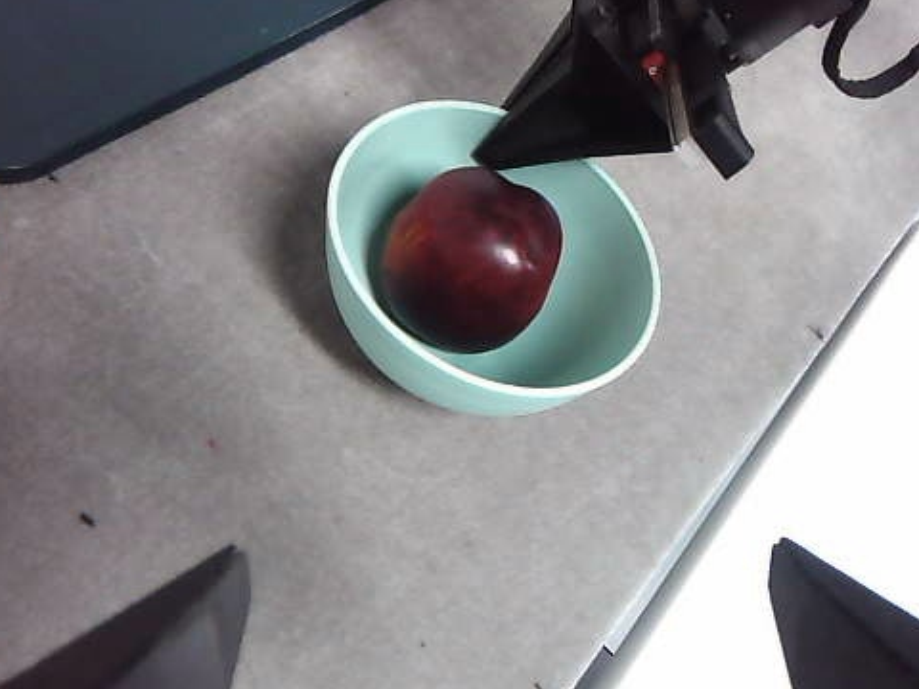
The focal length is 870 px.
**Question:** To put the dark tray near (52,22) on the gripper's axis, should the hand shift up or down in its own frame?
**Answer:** up

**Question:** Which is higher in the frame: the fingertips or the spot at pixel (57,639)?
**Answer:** the fingertips

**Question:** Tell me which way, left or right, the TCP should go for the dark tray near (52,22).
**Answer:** left

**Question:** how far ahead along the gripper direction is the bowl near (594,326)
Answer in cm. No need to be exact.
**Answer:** 20 cm

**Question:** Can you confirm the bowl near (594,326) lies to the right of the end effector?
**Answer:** yep

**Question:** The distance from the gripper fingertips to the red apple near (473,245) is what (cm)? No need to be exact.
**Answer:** 18 cm

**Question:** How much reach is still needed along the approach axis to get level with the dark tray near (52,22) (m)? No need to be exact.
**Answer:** 0.24 m

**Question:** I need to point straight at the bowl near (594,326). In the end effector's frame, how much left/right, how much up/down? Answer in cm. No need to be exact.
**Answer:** 3 cm to the right, 3 cm down

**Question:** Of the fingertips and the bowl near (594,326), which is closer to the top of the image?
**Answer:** the bowl near (594,326)

